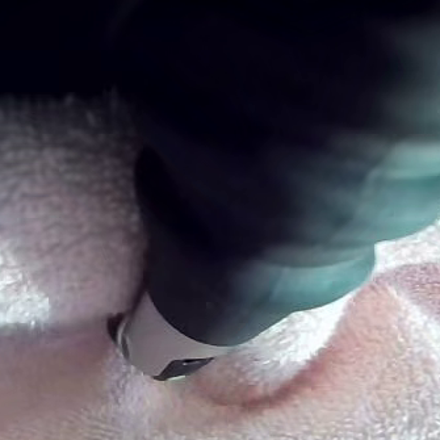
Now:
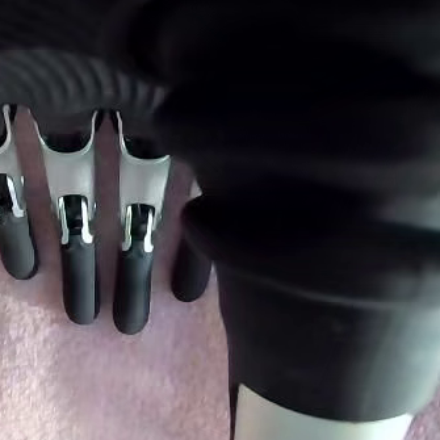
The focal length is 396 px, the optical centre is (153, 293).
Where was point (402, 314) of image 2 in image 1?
moved
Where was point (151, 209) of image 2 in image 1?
moved
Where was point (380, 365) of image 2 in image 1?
moved
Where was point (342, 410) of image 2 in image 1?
on the gripper
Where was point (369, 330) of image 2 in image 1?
on the gripper
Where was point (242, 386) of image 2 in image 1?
on the gripper
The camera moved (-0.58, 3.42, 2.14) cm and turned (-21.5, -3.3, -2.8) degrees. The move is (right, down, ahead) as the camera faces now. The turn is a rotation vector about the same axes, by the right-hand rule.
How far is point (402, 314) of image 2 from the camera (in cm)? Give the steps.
Match in image 1: it moved, so can't triangulate
Depth ~ 6.2 cm
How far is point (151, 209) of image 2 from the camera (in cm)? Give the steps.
Match in image 1: it moved, so can't triangulate
Depth ~ 12.9 cm
